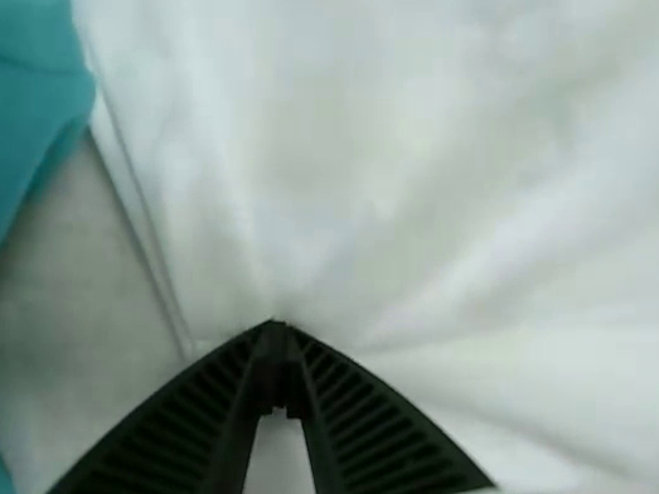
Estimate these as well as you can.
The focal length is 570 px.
Prompt: Guess how far the surface at <198, 163> is from the lens.
Response: Around 4.4 inches.

Prompt: Looking at this photo, what's the depth of the surface at <247, 100>?
Response: About 4.4 inches from the camera.

Prompt: Is the surface at <452, 359> more distant from the camera than 11 inches? Write 1 for yes and 0 for no.
Response: 0

Prompt: please estimate depth for the surface at <183, 356>
Response: Roughly 4.9 inches.

Prompt: camera to the surface at <100, 465> distance pls
Response: Maybe 3.4 inches.

